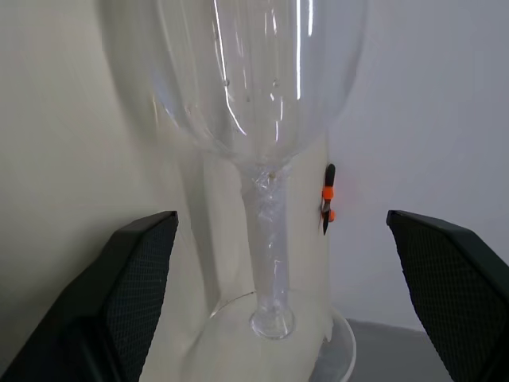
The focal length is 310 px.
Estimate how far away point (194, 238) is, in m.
0.13
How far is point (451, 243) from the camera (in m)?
0.07
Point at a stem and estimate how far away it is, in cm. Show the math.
Location: (266, 196)
Endpoints: (250, 254), (287, 253)
Size in the image = √((287 - 250)² + (254 - 253)²) = 37 px
Real size ≈ 1.3 cm
Distance from the camera = focal length · real size / size in the image = 310 · 1.3 / 37 = 10.9 cm
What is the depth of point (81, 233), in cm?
8.2
